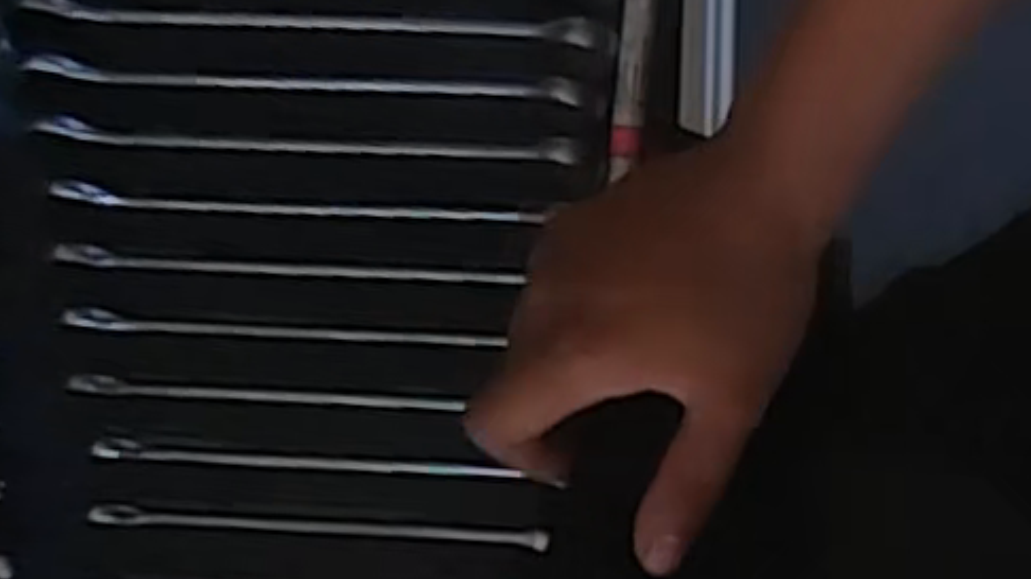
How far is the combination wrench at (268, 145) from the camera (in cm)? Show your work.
Edge pixels: (34, 132), (576, 152)
Actual size across the view ~ 22.7 cm
Size in the image = sqrt((576 - 34)**2 + (152 - 132)**2) = 542 px
Focal length ~ 1360 px
Depth = focal length * actual size / size in the image = 1360 * 22.7 / 542 = 57.0 cm
